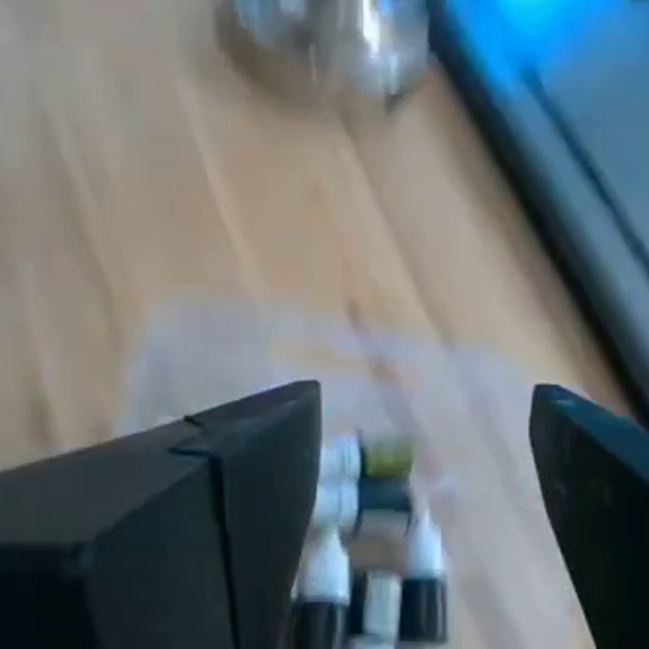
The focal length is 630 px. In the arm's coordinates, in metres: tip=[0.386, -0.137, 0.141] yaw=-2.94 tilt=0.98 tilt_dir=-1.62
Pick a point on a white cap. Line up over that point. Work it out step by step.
White cap: pixel (327, 570)
Where the gripper would land: (260, 571)
Offset right in the picture ≈ 0.020 m
Offset up in the picture ≈ -0.001 m
Picture right, in the arm's axes = (cos(yaw), sin(yaw)) = (cos(-2.94), sin(-2.94)) = (-0.980, -0.200)
Picture up, in the arm's axes = (-sin(yaw), cos(yaw)) = (0.200, -0.980)
Move = offset right × picture right + offset up × picture up = 0.020 × (-0.980, -0.200) + (-0.001) × (0.200, -0.980) = (-0.020, -0.003) m
Target = tip + move = (0.386, -0.137) + (-0.020, -0.003) = (0.366, -0.140) m
Length of the move = √((-0.020)² + (-0.003)²) = 0.02022 m
Lined up to begin with (within 0.02 m)? 0.02022 ≥ 0.02, so no
